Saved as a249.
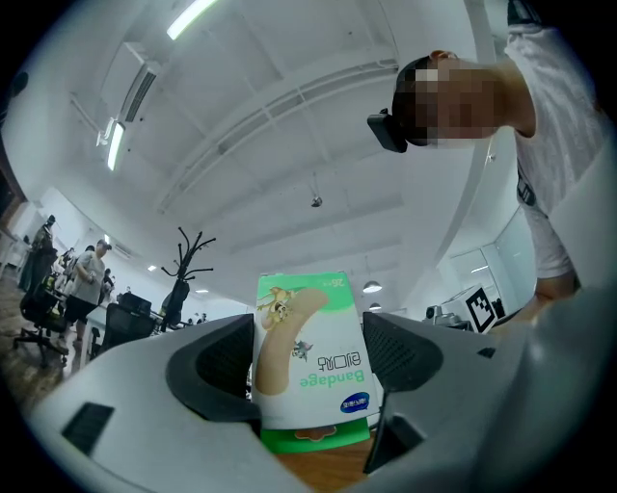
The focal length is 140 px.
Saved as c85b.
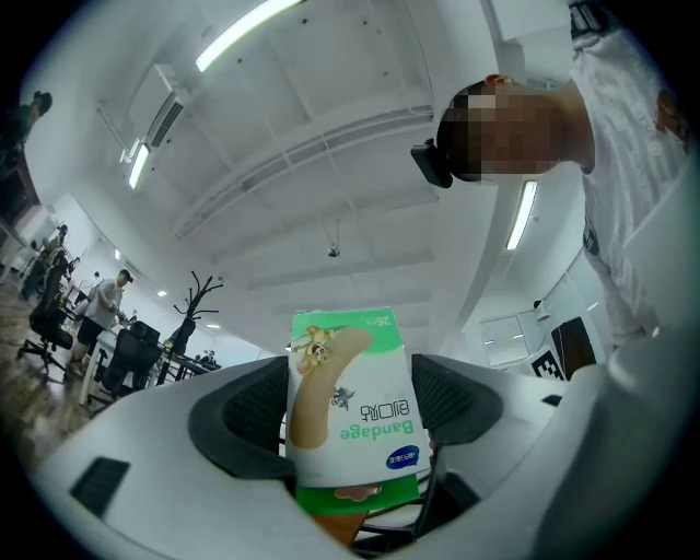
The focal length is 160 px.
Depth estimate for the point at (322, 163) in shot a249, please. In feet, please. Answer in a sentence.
It's roughly 5.1 ft from the lens.
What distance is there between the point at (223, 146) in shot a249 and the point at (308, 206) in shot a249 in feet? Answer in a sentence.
The distance is about 4.5 ft.
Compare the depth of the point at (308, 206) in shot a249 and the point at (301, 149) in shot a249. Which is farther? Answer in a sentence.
The point at (308, 206) in shot a249 is the more distant one.
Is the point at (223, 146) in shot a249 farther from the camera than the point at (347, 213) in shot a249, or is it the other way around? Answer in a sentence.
The point at (347, 213) in shot a249 is further away.
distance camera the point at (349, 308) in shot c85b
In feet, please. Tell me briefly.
Roughly 10.9 ft from the viewpoint.
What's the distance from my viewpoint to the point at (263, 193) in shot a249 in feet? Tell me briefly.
Maybe 6.3 ft.
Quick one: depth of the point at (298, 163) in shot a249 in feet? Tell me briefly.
Somewhere near 5.2 ft.
